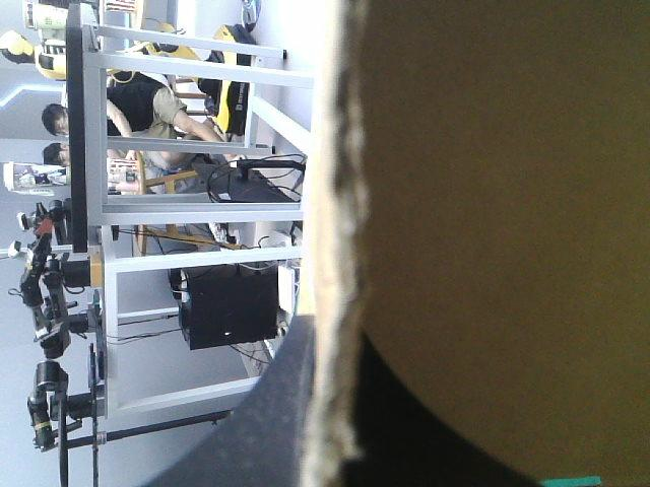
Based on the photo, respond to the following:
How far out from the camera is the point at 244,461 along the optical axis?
0.064 meters

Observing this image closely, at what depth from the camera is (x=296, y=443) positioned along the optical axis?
6.8cm

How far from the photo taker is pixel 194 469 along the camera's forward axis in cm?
6.2

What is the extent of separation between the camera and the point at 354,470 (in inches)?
2.44

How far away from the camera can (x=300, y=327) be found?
10.7 cm

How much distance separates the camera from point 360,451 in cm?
6.5

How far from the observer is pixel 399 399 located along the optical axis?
7.9cm
